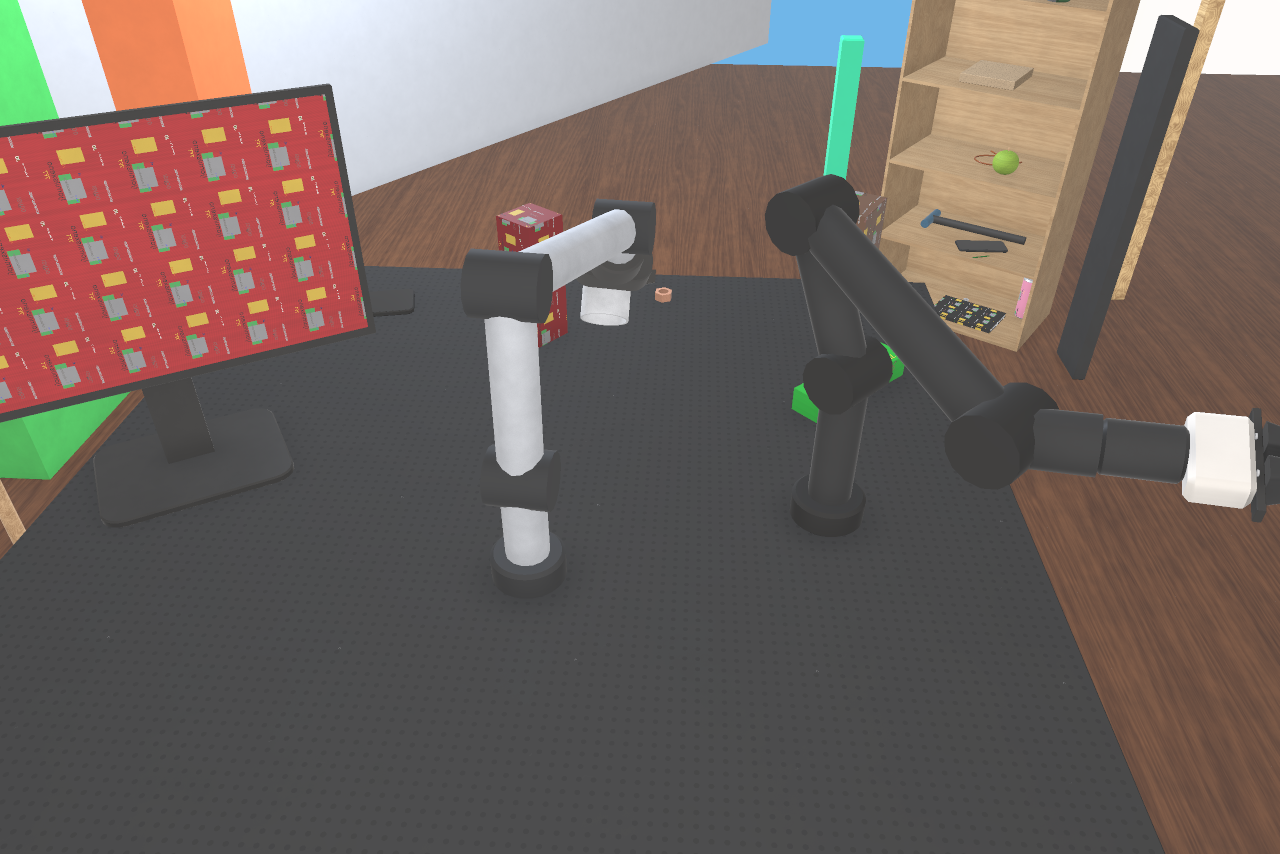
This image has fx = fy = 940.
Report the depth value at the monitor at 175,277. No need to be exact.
3 ft
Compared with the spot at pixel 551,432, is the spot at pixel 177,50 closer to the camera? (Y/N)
N
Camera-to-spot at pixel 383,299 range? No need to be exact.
5 ft
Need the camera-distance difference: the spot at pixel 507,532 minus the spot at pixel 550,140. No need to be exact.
-11 ft
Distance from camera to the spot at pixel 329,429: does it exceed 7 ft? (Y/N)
N
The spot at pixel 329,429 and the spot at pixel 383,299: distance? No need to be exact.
1 ft
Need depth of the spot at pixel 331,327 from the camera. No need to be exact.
4 ft
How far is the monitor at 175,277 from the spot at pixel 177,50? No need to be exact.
5 ft
